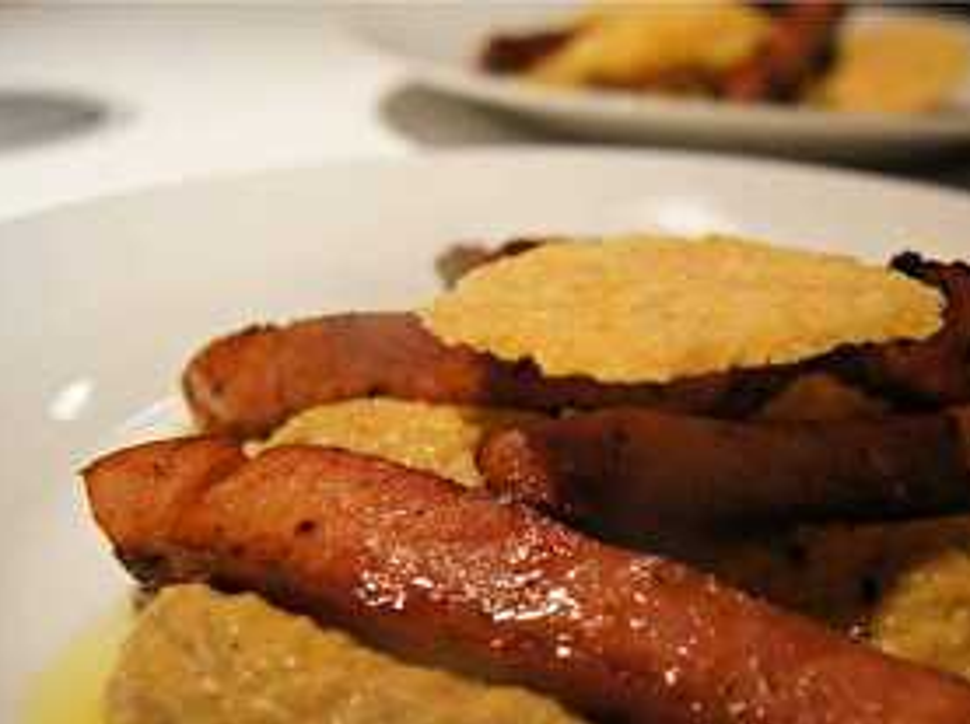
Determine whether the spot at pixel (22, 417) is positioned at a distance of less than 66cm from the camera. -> Yes
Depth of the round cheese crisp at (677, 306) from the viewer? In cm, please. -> Approx. 32.5cm
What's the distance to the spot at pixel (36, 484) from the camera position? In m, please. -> Approx. 0.352m
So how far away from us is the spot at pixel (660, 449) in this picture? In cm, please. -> Approx. 33.0cm
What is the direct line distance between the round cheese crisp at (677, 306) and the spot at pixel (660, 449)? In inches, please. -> Approx. 0.8in
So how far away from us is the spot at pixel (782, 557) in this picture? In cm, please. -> Approx. 33.5cm
